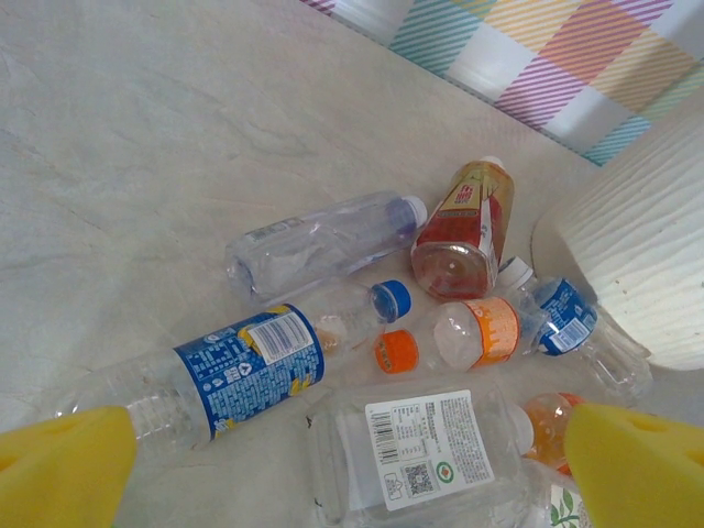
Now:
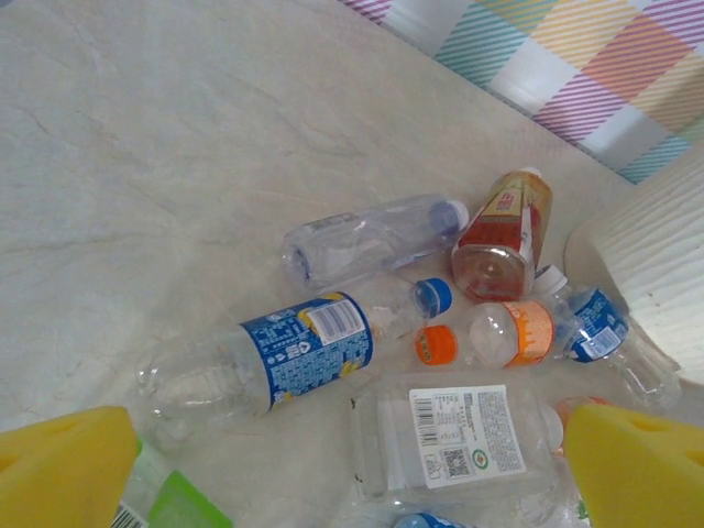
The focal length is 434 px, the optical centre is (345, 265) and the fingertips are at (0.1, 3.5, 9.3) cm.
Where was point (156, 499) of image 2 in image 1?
out of view
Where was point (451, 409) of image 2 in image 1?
[412, 421]
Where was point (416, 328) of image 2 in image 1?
[373, 335]
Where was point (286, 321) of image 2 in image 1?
[225, 342]
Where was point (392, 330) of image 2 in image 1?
[346, 340]
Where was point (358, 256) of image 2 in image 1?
[306, 264]
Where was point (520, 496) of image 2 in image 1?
[492, 505]
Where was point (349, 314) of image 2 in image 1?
[295, 328]
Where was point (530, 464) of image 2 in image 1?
[499, 472]
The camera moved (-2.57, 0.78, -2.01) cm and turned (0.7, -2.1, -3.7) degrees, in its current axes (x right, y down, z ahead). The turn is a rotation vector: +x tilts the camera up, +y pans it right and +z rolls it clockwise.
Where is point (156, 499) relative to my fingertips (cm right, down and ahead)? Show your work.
Match in image 1: out of view, so can't triangulate
Depth ≈ 19.9 cm
Right of the camera ≈ -8.8 cm
Down from the camera ≈ 10.9 cm
Offset = (right, down, depth) − fingertips = (-8.8, 10.9, 19.9) − (0.1, 3.5, 9.3) = (-8.9, 7.4, 10.6) cm
Would closing now pinch that exact spot? no
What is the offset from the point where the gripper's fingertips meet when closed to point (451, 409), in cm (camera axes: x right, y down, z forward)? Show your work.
Match in image 1: (412, 421)
Lens distortion: small
With the camera's turn undone = (412, 421) rotated by (-0.7, 2.1, 3.7) degrees = (418, 433)
Shift in x = 418 − 451 = -33 px
Pixels from centre = 418 − 345 = 73 px
Depth = (focal length × move right − pixels from centre × move ahead) ÷ shift = (434 × (-2.57) − 73 × (-2.01)) ÷ (-33) = (-1115.38 − (-146.73)) ÷ (-33) = -968.65 ÷ (-33) = 29.4 cm
Right of the camera = (x − centre x) × depth ÷ focal length = (451 − 345) × 29.4 ÷ 434 = 7.2 cm
Down from the camera = (y − centre y) × depth ÷ focal length = (409 − 265) × 29.4 ÷ 434 = 9.8 cm
Offset = (right, down, depth) − fingertips = (7.2, 9.8, 29.4) − (0.1, 3.5, 9.3) = (7.1, 6.3, 20.1) cm
Would closing now pinch that exact spot? no
